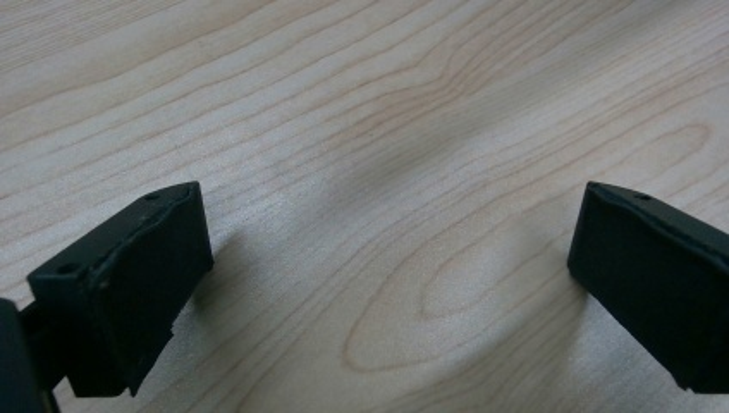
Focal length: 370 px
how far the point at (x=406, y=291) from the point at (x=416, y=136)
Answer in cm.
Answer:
Somewhere around 5.0cm.
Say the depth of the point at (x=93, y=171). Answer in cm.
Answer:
It's 11.5cm away.
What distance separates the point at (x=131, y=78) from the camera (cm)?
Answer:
12.7cm, roughly.
